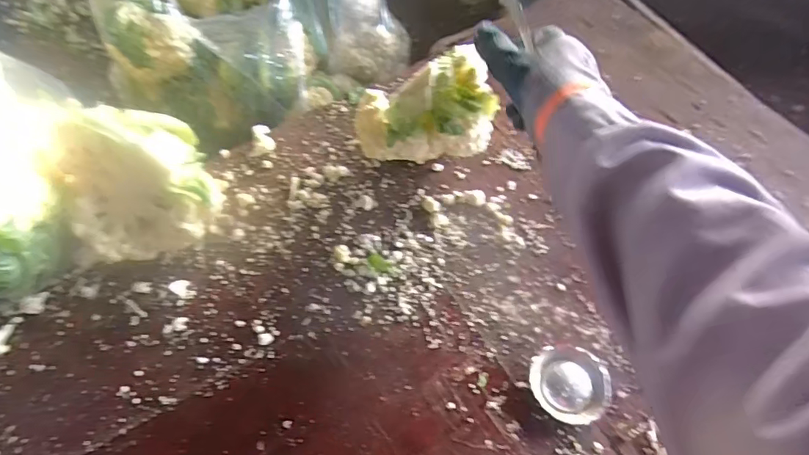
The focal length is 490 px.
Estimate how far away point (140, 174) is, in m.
0.430
